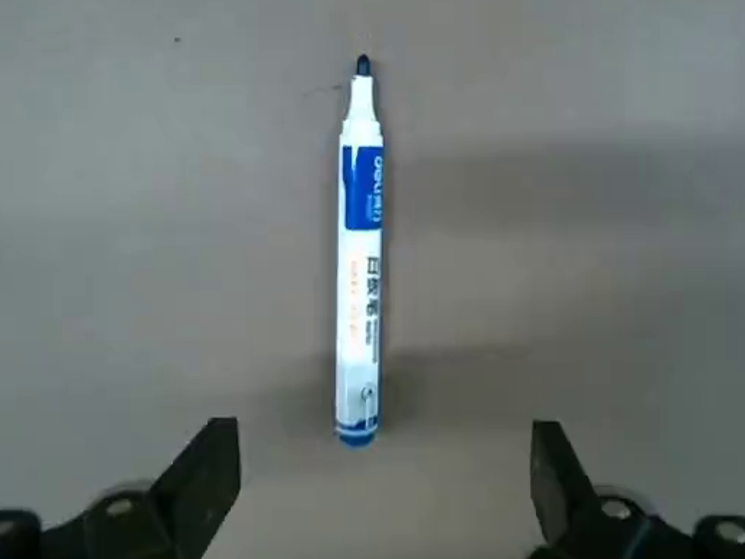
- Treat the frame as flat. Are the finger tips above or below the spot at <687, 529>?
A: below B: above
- B
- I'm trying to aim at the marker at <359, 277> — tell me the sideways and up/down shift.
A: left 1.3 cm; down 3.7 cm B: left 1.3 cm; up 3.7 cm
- B
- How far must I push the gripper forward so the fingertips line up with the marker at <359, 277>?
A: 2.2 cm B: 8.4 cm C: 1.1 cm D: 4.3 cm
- D
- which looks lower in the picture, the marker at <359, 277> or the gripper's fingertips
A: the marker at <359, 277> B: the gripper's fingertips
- B
